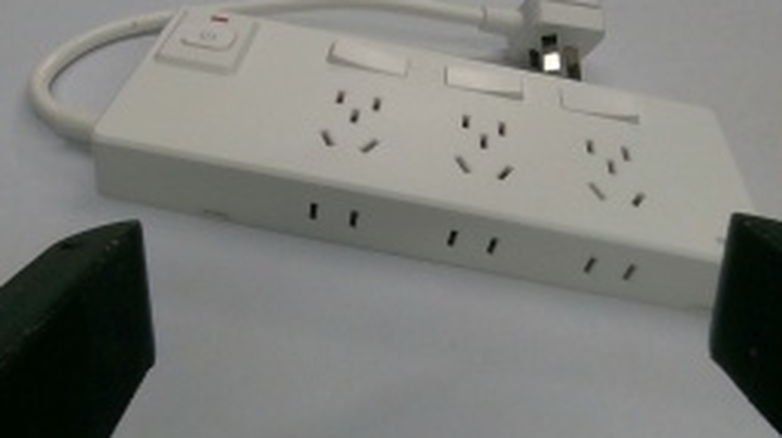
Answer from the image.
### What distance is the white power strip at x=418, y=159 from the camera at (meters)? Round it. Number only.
0.21

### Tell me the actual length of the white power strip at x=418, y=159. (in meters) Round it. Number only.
0.25

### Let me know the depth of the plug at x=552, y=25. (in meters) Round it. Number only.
0.28

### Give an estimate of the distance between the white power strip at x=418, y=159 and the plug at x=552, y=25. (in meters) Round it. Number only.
0.11

